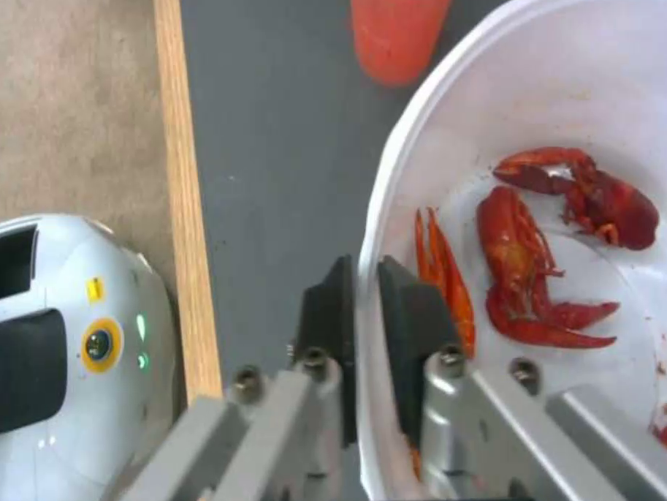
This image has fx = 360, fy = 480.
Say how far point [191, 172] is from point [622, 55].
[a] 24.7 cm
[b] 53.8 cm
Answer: [a] 24.7 cm
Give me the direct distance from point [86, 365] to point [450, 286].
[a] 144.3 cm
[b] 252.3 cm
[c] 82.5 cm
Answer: [c] 82.5 cm
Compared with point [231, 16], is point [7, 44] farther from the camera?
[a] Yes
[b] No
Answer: [a] Yes
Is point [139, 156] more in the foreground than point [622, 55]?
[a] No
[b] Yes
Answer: [a] No
